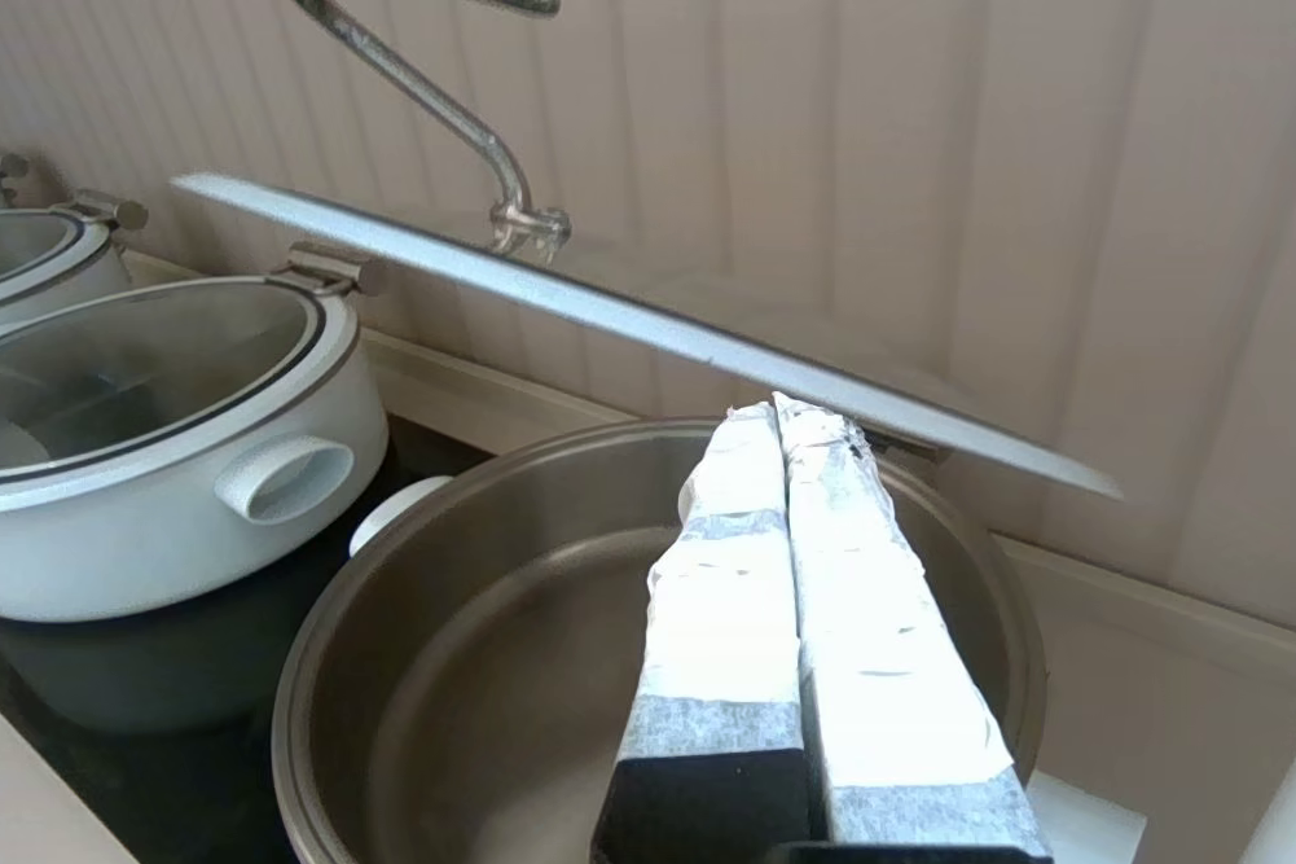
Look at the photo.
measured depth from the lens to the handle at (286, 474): 55 cm
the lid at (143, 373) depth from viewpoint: 68 cm
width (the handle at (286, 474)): 5 cm
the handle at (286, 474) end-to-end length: 9 cm
